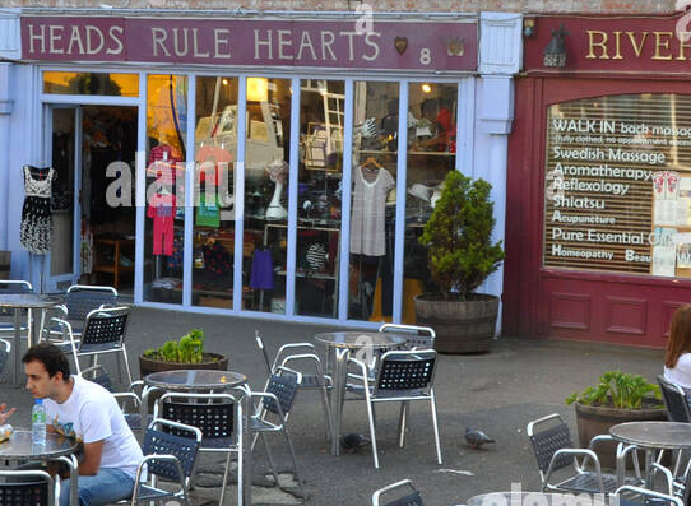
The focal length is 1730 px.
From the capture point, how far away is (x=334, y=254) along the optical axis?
19583 millimetres

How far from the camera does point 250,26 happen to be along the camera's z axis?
19.5 m

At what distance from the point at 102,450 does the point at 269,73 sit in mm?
10529

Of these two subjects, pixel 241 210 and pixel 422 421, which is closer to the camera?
pixel 422 421

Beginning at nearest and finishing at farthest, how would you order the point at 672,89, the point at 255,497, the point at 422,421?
the point at 255,497 → the point at 422,421 → the point at 672,89

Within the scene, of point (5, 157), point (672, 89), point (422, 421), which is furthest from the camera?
point (5, 157)

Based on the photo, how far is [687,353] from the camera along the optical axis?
12.0m

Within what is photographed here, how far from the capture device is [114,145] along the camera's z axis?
21116mm

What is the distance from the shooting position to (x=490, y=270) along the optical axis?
18.2m

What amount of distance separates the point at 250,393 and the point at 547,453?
2.70 meters

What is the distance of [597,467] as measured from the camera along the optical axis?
1024 centimetres

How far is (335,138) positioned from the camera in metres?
19.4

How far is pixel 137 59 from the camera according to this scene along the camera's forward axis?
20256 millimetres

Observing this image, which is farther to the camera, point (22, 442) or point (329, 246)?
point (329, 246)

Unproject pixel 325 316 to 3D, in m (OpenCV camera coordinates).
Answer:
(-0.23, 0.72, 19.76)

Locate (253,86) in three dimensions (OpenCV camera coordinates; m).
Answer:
(-1.06, -1.91, 19.80)

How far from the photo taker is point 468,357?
17885 mm

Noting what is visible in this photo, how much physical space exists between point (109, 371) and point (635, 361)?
5.35 meters

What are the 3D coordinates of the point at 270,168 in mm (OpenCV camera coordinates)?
(-852, -960, 19806)

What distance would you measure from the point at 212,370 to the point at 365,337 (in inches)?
65.4

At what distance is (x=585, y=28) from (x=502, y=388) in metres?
4.18

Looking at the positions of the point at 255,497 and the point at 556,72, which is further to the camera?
the point at 556,72

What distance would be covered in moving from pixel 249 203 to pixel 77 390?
34.0 ft
